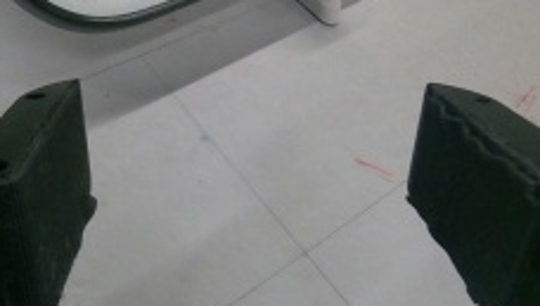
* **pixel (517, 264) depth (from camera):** 8.3 cm
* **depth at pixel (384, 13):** 22.9 cm
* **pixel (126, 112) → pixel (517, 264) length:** 12.7 cm
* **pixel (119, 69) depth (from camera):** 18.1 cm
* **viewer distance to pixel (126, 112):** 17.0 cm
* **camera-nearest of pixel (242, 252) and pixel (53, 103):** pixel (53, 103)
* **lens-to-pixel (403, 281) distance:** 15.5 cm
